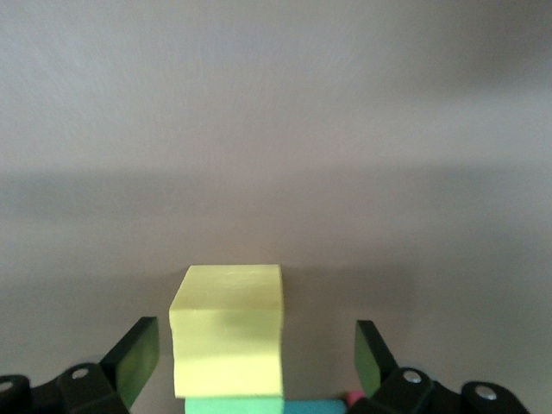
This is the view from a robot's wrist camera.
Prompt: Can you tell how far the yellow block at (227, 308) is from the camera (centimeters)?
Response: 18.3

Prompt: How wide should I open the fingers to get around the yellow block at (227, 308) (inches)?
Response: 2.3

